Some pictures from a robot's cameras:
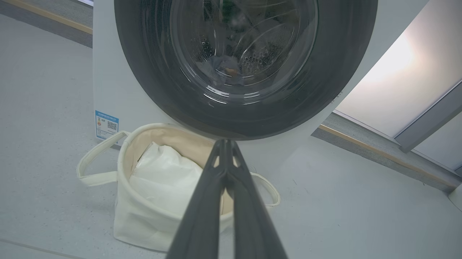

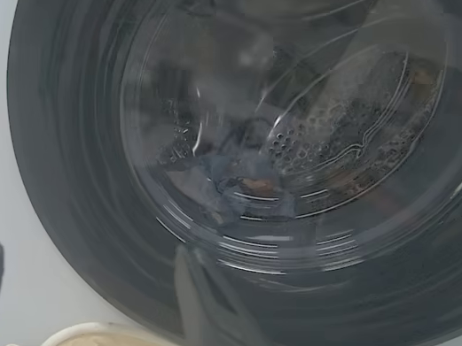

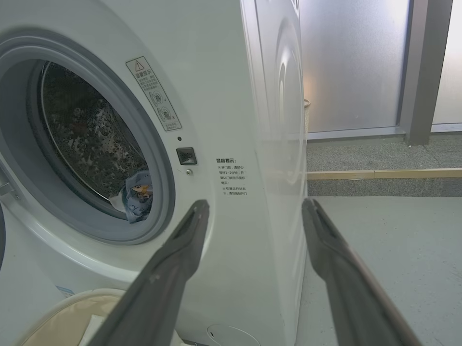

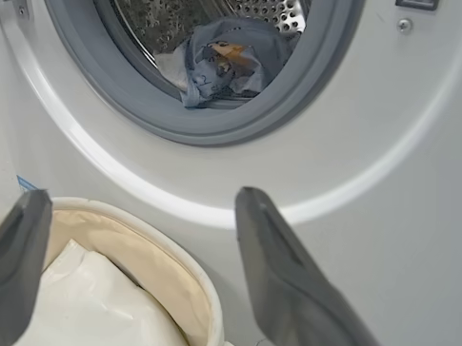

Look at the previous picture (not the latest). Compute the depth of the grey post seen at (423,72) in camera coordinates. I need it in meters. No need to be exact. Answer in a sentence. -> The grey post seen at (423,72) is at a depth of 0.82 meters.
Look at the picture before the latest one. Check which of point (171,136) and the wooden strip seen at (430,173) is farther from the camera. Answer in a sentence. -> Of the two, point (171,136) and the wooden strip seen at (430,173), the farther is the wooden strip seen at (430,173).
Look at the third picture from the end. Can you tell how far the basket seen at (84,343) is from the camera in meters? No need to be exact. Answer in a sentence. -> The z-distance from the camera to the basket seen at (84,343) is 0.48 meters.
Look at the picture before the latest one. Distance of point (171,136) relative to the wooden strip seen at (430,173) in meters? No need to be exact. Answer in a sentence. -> Point (171,136) lies at a distance from the wooden strip seen at (430,173) of about 0.93 meters.
